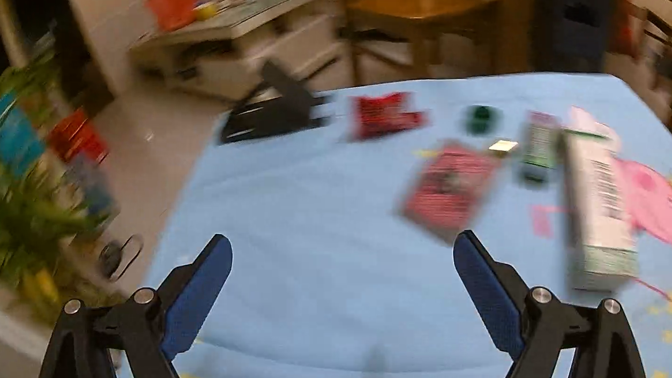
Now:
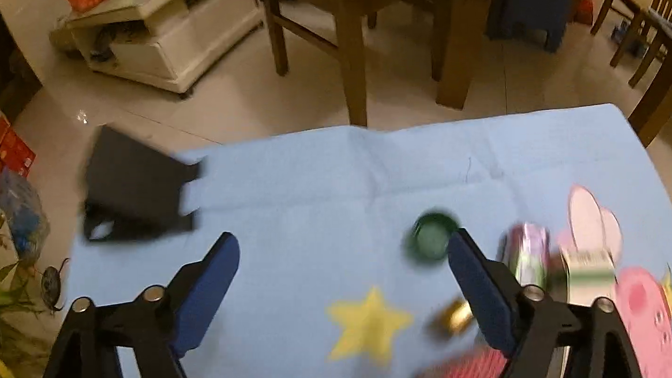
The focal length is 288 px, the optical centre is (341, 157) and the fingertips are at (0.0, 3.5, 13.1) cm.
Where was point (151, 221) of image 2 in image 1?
[297, 113]
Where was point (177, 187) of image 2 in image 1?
[308, 106]
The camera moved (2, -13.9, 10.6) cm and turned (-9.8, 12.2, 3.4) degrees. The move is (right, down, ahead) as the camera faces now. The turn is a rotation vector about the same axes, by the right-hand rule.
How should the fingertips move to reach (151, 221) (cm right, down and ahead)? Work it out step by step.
In image 1: (297, 113)
Lens distortion: too large to triangulate
Depth by eye ≈ 17.6 cm
Right of the camera ≈ -14.1 cm
Down from the camera ≈ 4.7 cm
Offset = (right, down, depth) - fingertips = (-14.1, 4.7, 17.6) - (0.0, 3.5, 13.1) = (-14.1, 1.2, 4.5) cm
Between the fingers? no
